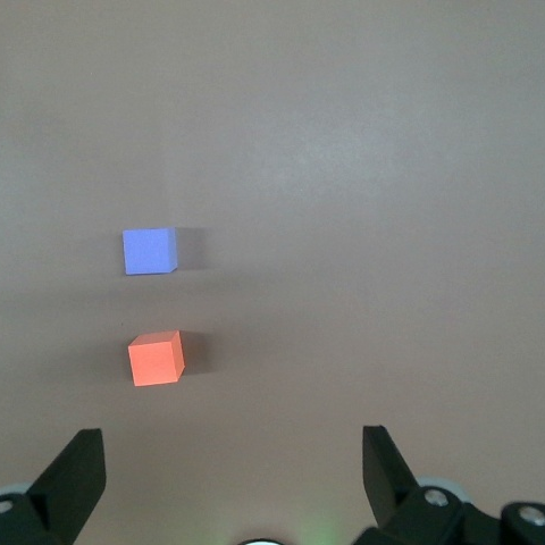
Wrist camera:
Compared with the orange block at (x=154, y=352), is the blue block at (x=150, y=249) down or up in the picture?
Options: down | up
=> up
Please say whether the blue block at (x=150, y=249) is narrow enough for gripper fingers that open to 10 centimetres.
Options: Yes | No
=> Yes
If we moved the blue block at (x=150, y=249) instead of the camera, which way sideways would it need to go to be horizontally centred in the photo?
Options: left | right
=> right
